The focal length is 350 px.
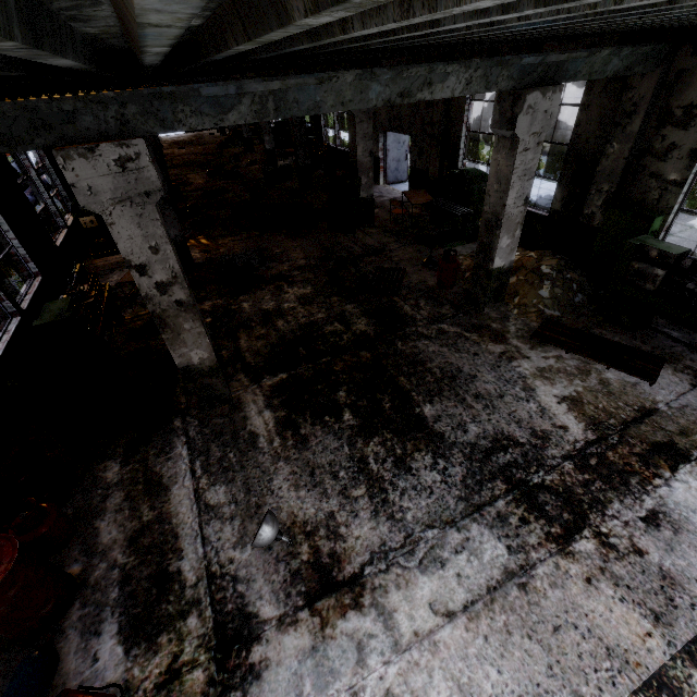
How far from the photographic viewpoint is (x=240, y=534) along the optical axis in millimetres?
4281

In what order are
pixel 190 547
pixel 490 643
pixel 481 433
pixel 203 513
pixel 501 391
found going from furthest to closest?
pixel 501 391, pixel 481 433, pixel 203 513, pixel 190 547, pixel 490 643

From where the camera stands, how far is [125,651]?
3467mm

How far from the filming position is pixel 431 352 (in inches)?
264

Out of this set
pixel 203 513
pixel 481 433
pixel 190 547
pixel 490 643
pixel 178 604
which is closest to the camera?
pixel 490 643

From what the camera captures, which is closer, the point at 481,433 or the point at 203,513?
the point at 203,513

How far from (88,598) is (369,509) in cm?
327

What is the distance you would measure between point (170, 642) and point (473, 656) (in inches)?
117

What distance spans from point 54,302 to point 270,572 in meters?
5.71

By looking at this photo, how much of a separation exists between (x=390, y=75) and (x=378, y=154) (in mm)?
12408

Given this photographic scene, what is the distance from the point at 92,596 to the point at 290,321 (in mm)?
5424

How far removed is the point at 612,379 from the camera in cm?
584

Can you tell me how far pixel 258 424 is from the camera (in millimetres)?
5609

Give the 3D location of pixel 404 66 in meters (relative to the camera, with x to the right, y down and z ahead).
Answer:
(0.68, -3.41, 4.22)

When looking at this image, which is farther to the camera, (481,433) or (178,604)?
(481,433)

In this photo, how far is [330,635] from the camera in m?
3.46

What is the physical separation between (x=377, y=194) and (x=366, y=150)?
4.63m

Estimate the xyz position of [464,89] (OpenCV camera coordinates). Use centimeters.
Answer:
(161, -360, 485)

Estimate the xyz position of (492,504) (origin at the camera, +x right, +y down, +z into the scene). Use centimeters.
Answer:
(180, 195, 435)

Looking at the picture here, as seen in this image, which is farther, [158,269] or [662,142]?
[662,142]

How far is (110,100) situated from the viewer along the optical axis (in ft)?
10.9

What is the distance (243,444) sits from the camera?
17.4 ft

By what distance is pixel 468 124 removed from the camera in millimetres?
10664
